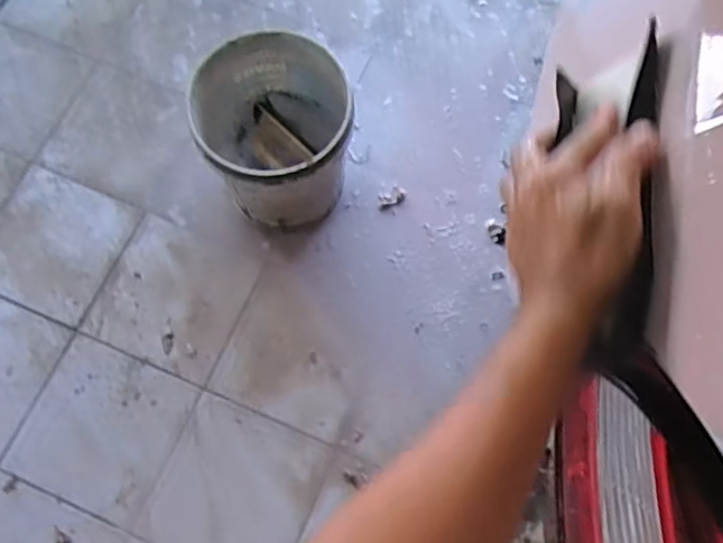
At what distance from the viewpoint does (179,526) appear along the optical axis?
1.269 metres

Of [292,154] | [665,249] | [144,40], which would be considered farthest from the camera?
[144,40]

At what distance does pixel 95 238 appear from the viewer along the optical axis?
145.2cm

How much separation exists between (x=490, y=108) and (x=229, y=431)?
3.075 ft

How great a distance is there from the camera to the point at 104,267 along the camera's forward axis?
1.433m

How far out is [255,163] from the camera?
4.370 feet

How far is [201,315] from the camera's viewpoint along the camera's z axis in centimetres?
140.5

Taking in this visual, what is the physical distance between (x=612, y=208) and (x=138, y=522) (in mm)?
1178

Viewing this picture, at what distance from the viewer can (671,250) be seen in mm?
391

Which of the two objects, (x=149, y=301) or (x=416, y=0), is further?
(x=416, y=0)

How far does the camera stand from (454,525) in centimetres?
32.4

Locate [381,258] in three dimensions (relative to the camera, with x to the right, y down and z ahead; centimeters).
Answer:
(4.4, -2.8, 143.1)

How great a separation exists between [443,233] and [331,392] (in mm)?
423

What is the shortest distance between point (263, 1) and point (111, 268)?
0.763 m

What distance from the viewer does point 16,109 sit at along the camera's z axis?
1.551m

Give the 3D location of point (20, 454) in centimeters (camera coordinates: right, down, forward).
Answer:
(-67.1, 36.1, 130.3)

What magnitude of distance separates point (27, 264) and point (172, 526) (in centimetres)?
64.0

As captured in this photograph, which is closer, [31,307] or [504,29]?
[31,307]

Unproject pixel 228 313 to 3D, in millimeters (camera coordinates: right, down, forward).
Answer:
(-283, 89, 1405)

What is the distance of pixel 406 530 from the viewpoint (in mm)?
318

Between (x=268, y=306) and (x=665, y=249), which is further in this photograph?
(x=268, y=306)

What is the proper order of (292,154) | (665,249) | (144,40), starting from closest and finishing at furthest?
1. (665,249)
2. (292,154)
3. (144,40)

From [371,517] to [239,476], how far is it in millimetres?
1046
